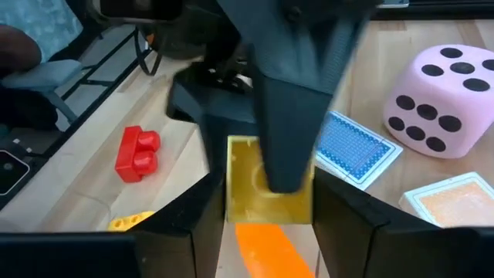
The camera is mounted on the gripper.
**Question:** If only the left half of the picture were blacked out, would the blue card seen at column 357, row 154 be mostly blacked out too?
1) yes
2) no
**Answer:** 2) no

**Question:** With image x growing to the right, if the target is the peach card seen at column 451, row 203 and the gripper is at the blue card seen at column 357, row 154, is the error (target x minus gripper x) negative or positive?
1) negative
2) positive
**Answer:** 2) positive

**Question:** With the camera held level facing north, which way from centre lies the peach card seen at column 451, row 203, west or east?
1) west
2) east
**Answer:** 2) east

